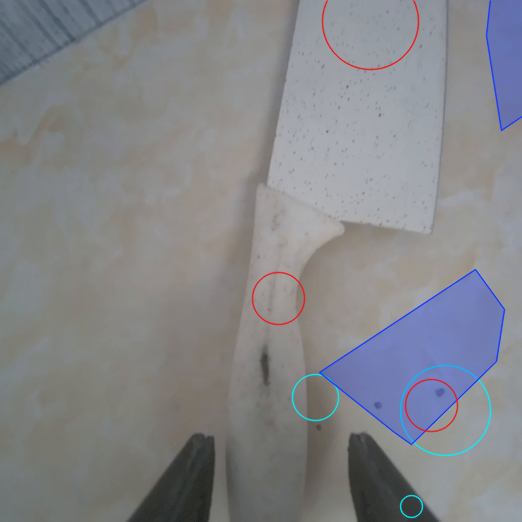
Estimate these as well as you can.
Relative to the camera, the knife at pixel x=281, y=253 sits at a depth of 10 cm.
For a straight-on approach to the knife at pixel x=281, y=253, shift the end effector 0 cm right and 5 cm up.
